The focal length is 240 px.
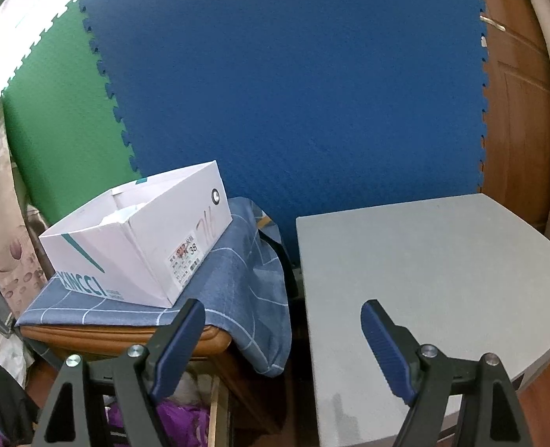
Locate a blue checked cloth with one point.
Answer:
(247, 277)

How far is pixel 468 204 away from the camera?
1.282 feet

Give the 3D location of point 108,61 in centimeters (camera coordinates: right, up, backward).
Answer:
(-43.9, 43.2, -41.0)

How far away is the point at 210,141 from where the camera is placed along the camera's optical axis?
1.750 ft

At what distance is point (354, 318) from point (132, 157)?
25.11 inches

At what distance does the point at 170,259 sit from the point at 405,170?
1.791ft

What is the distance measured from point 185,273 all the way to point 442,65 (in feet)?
2.25

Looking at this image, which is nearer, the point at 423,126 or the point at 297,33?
the point at 297,33

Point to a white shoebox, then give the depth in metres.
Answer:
(136, 238), 0.211 metres

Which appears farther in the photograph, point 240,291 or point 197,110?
point 197,110

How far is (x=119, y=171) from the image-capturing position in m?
0.57

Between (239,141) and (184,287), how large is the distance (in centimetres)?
37.1

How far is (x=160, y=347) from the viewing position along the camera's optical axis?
0.229 ft

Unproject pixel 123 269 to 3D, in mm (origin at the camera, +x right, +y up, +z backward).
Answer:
(-170, -49, -229)

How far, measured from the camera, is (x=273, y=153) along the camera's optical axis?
541 mm

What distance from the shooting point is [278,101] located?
48.0 cm

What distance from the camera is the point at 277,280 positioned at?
44.3cm

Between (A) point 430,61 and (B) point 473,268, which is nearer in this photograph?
(B) point 473,268

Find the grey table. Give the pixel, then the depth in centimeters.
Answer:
(423, 284), 24.5 centimeters

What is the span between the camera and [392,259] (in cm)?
30.1
